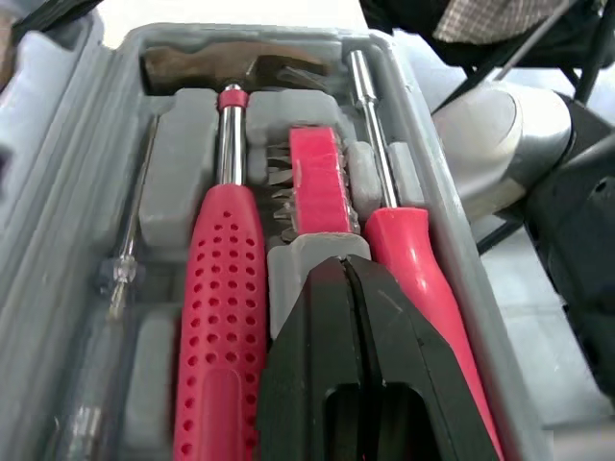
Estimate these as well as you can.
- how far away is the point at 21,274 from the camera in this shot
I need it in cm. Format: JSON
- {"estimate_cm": 8.7}
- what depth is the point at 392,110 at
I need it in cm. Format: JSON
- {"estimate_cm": 14.3}
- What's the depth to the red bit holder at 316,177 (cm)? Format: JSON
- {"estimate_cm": 11.6}
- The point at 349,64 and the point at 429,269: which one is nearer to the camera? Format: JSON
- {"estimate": "point at 429,269"}
